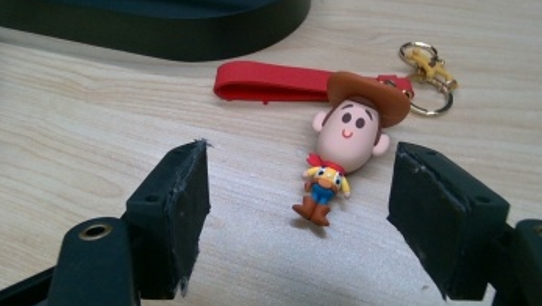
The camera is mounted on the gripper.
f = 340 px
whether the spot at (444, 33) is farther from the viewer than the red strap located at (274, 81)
yes
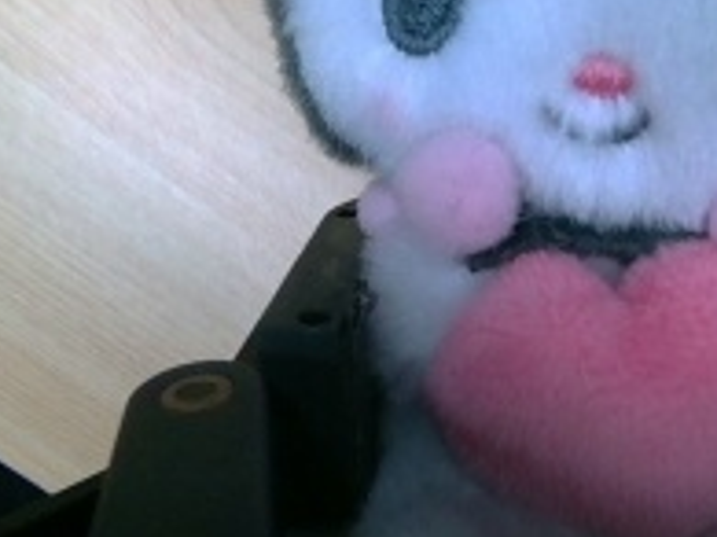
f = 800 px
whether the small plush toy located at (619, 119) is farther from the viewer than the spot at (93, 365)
no
